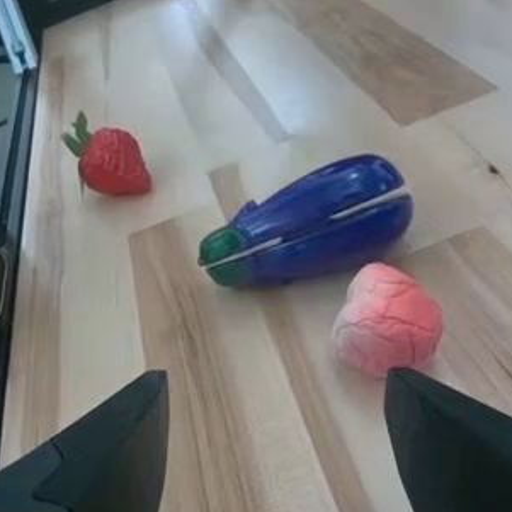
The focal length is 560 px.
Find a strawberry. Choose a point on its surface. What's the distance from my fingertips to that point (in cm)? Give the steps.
Where the fingertips would meet: pixel (280, 388), depth ~ 10.9 cm
Strawberry: pixel (113, 170), depth ~ 26.0 cm
Forward = object depth - fingertip depth = 26.0 - 10.9 = 15.1 cm
Right of the fingertips ~ -6.4 cm
Down from the fingertips ~ -7.6 cm
Straight-line distance = sqrt(forward**2 + right**2 + down**2) = sqrt(15.1**2 + (-6.4)**2 + (-7.6)**2) = 18.1 cm
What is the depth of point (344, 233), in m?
0.177
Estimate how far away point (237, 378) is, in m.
0.174
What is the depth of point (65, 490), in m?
0.061
